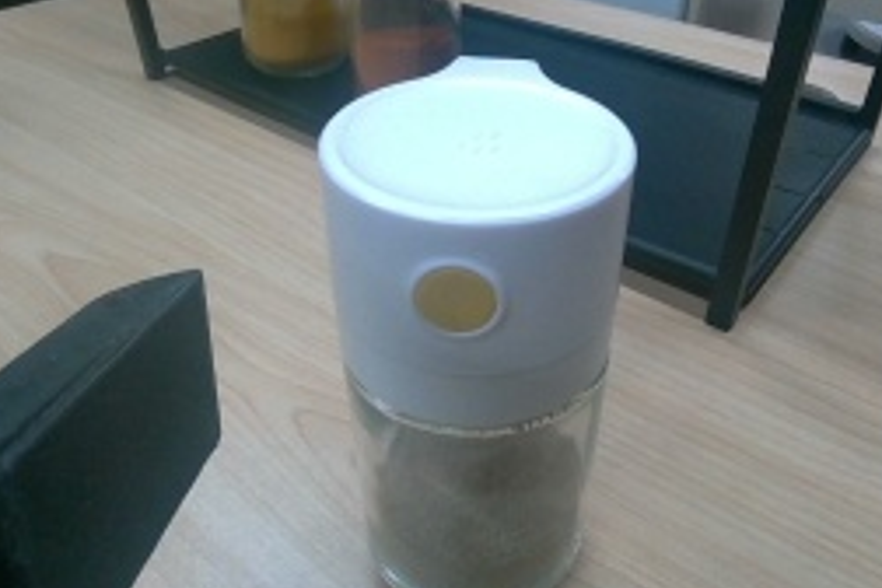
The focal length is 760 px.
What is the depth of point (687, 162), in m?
0.389
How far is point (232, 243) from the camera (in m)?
0.351
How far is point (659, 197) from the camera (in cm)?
36.0
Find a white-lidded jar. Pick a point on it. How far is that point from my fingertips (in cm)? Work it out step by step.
Where the fingertips would meet: pixel (552, 294), depth ≈ 11.2 cm
White-lidded jar: pixel (474, 159), depth ≈ 12.9 cm
Forward = object depth − fingertip depth = 12.9 − 11.2 = 1.7 cm
Right of the fingertips ≈ -1.2 cm
Down from the fingertips ≈ -2.2 cm
Straight-line distance = √(forward² + right² + down²) = √(1.7² + (-1.2)² + (-2.2)²) = 3.0 cm
